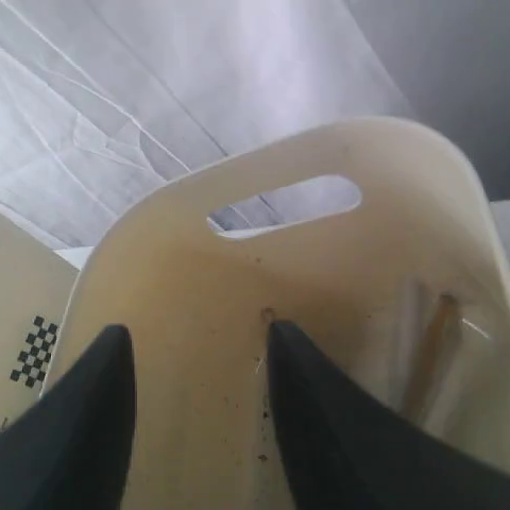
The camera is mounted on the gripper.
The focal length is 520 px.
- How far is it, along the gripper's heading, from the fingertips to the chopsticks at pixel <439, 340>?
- 5.9 in
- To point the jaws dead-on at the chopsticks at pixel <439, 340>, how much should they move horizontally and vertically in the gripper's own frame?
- right 5.7 in, then down 3.3 in
